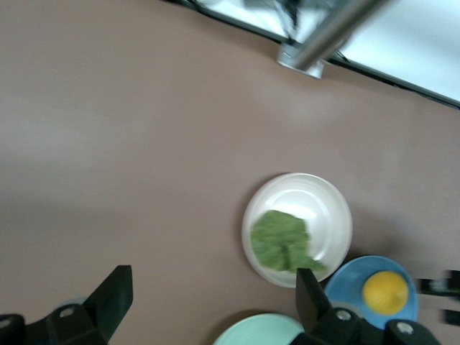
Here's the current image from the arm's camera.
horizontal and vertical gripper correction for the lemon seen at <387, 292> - Right: 27 cm, down: 16 cm
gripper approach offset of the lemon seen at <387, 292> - 28 cm
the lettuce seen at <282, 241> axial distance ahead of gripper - 31 cm
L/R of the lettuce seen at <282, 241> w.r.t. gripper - Right
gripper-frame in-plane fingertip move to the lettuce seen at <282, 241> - Right: 10 cm, down: 8 cm
